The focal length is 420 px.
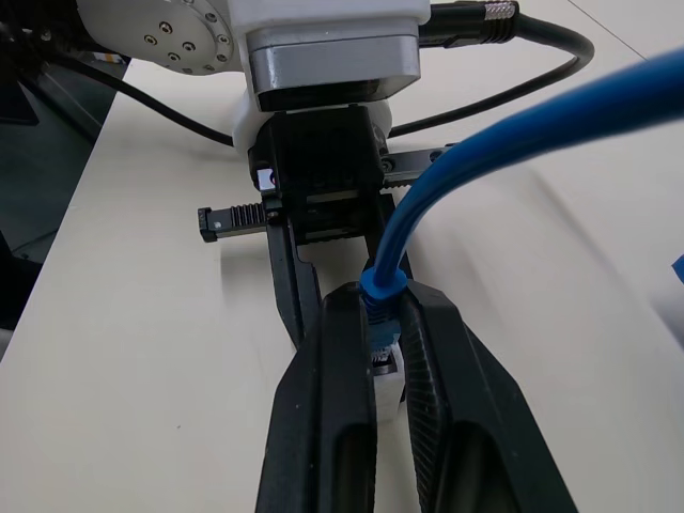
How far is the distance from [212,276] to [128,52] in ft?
0.369

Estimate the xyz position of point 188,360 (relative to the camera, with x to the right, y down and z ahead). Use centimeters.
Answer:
(-6.2, 4.3, 17.4)

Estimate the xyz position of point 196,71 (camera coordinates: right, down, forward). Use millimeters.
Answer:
(-68, -89, 200)

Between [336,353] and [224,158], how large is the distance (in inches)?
7.96

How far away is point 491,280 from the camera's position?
198 millimetres

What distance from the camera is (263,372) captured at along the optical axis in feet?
0.561

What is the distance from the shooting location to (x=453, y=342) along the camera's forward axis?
0.230ft

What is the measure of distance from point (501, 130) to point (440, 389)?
0.126ft

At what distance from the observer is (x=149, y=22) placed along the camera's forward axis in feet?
0.583

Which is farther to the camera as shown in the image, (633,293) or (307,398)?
(633,293)

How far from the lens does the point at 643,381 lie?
0.168 m

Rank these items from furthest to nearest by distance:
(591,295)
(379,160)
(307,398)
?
1. (591,295)
2. (379,160)
3. (307,398)

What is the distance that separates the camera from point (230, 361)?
173 millimetres

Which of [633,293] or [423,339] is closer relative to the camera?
[423,339]

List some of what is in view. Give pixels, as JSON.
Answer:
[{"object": "blue cable", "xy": [534, 128]}]

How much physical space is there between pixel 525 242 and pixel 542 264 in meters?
0.015

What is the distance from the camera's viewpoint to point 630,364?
0.173m

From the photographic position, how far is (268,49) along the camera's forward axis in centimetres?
9.2
